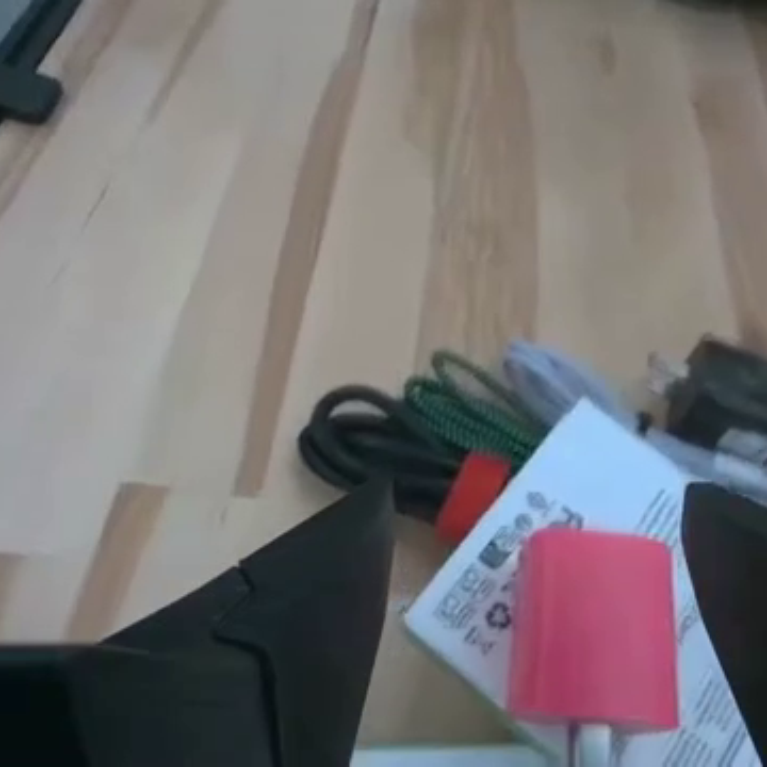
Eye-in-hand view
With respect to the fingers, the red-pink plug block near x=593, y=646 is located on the right.
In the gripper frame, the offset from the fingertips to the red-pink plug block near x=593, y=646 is 1.3 cm to the right, 4.2 cm down and 1.6 cm forward.
